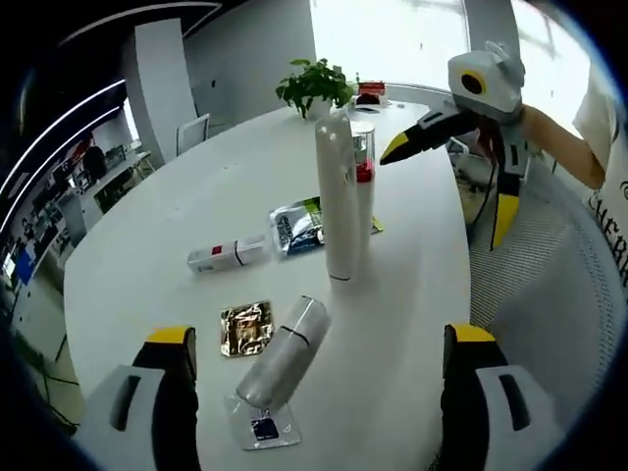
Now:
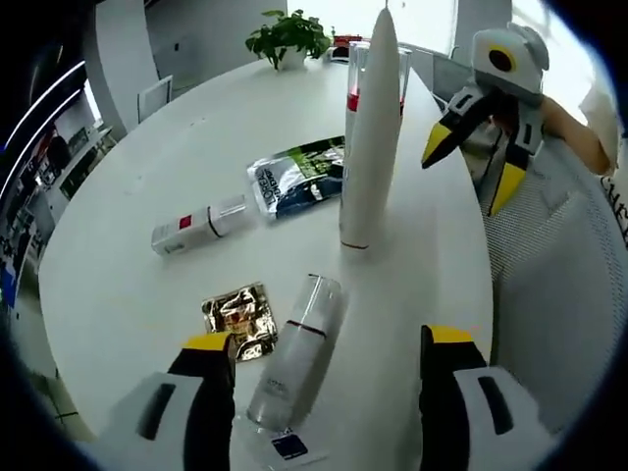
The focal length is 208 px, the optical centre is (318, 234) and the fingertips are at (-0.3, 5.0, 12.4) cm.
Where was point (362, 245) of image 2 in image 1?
[344, 277]
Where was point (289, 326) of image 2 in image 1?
[281, 330]
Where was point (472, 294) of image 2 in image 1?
[449, 319]
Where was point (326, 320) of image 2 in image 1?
[310, 329]
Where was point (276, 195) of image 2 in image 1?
[289, 237]
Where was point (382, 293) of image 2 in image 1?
[361, 317]
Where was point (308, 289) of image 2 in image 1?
[301, 307]
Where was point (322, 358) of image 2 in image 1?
[304, 359]
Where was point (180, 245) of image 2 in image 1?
[210, 267]
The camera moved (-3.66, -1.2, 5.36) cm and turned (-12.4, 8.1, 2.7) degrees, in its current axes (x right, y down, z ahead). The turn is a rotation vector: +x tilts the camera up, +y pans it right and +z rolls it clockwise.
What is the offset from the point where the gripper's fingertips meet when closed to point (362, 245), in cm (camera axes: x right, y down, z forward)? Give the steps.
Same point in image 1: (344, 277)
Lens distortion: small
Corrected for the turn = (344, 277) rotated by (12.4, -8.1, -2.7) degrees = (315, 231)
Disparity in x = 315 - 362 = -47 px
Pixels from centre = 315 - 318 = -3 px
Depth = (focal length × move right - pixels from centre × move ahead) / disparity = (208 × (-3.66) - (-3) × 5.36) / (-47) = (-761.28 - (-16.08)) / (-47) = -745.2 / (-47) = 15.9 cm
Right of the camera = (x - centre x) × depth / focal length = (362 - 318) × 15.9 / 208 = 3.4 cm
Down from the camera = (y - centre y) × depth / focal length = (245 - 234) × 15.9 / 208 = 0.8 cm
Offset = (right, down, depth) - fingertips = (3.4, 0.8, 15.9) - (-0.3, 5.0, 12.4) = (3.7, -4.2, 3.5) cm
If I closed now, would that point be between the fingertips? no
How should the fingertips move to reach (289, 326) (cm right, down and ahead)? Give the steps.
Same point in image 1: (281, 330)
Lens distortion: too large to triangulate
Depth by eye ≈ 13.2 cm
Right of the camera ≈ -2.0 cm
Down from the camera ≈ 6.3 cm
Offset = (right, down, depth) - fingertips = (-2.0, 6.3, 13.2) - (-0.3, 5.0, 12.4) = (-1.7, 1.3, 0.8) cm
If I closed now, would that point be between the fingertips? maybe
